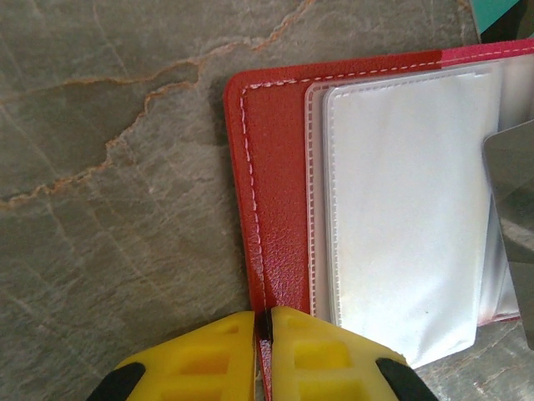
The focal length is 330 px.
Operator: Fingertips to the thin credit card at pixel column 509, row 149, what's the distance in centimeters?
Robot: 8.7 cm.
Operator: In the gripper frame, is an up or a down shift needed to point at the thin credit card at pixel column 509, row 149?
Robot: Up.
